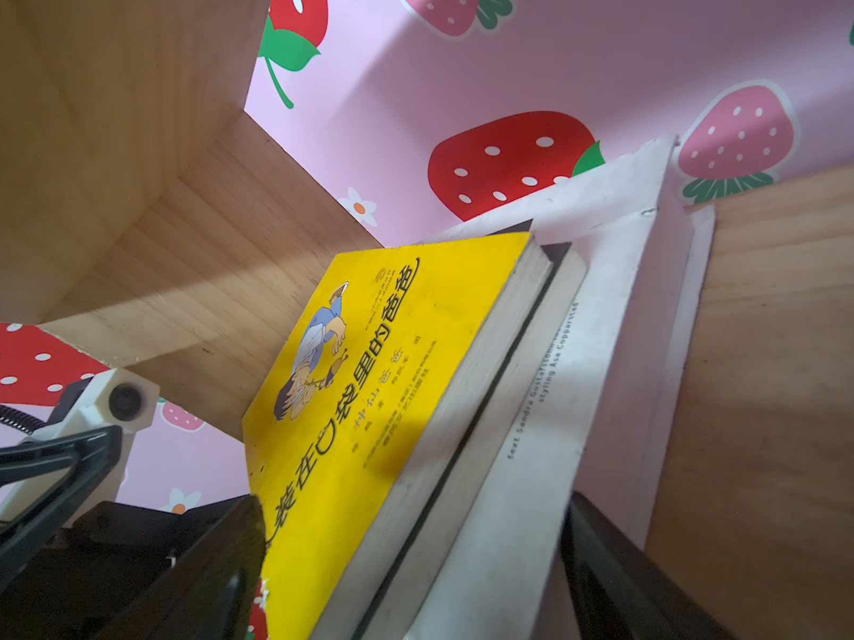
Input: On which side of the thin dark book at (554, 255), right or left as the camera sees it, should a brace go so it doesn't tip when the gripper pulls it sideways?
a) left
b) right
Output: a
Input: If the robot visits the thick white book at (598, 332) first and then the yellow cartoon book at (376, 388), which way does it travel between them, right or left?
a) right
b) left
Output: b
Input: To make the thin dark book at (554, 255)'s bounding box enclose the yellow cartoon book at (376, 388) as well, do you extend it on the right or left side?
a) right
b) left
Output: b
